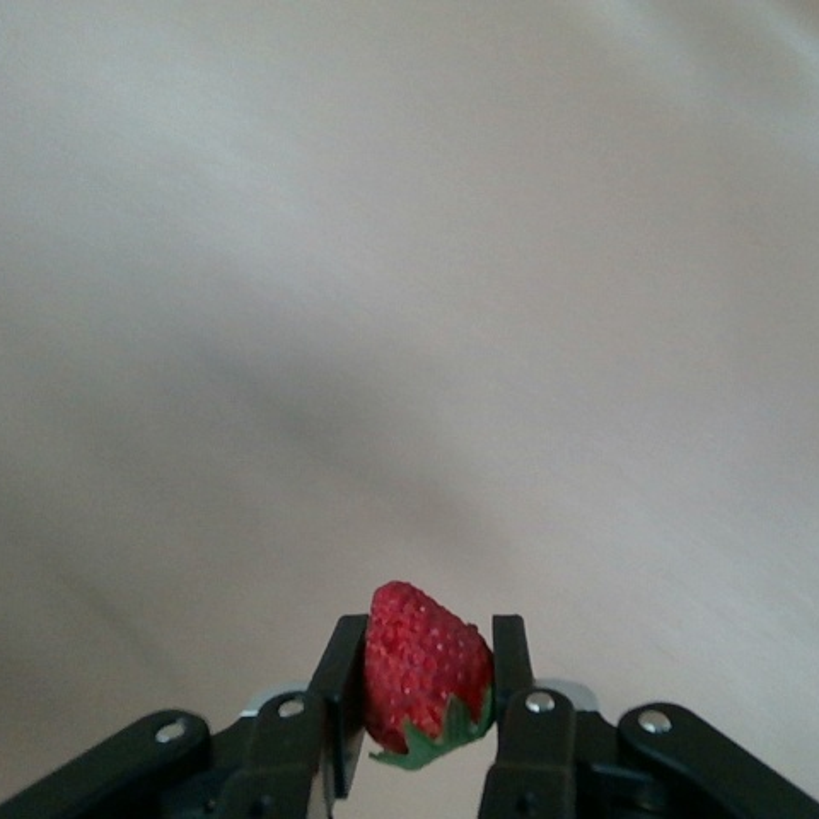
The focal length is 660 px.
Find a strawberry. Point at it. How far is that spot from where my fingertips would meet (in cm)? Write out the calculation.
Where the fingertips would meet: at (431, 652), depth ~ 16.4 cm
Strawberry: at (427, 657), depth ~ 13.8 cm
Forward = object depth - fingertip depth = 13.8 - 16.4 = -2.6 cm
Right of the fingertips ~ 0.1 cm
Down from the fingertips ~ -0.8 cm
Total distance = sqrt(forward**2 + right**2 + down**2) = sqrt((-2.6)**2 + 0.1**2 + (-0.8)**2) = 2.7 cm
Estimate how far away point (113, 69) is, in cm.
32.7
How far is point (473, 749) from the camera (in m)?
0.295
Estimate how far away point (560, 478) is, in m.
0.308
